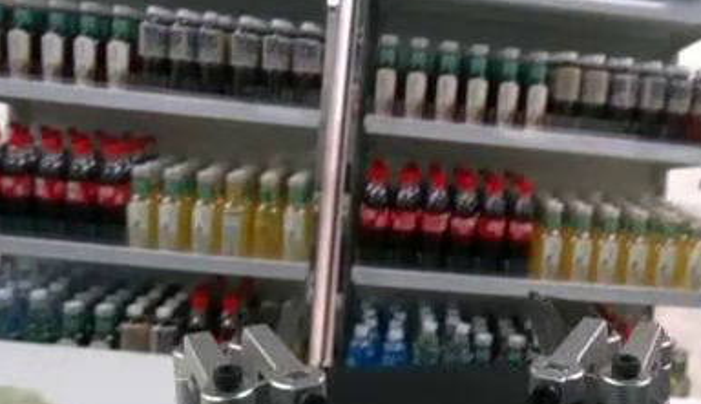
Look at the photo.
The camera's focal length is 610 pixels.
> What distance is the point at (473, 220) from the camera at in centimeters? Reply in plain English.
Depth: 145 centimeters.
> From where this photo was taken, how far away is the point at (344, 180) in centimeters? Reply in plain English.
Around 134 centimeters.
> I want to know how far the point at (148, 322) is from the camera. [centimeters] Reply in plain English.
The depth is 151 centimeters.
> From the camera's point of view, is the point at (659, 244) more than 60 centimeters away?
yes
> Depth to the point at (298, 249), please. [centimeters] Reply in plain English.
That's 147 centimeters.
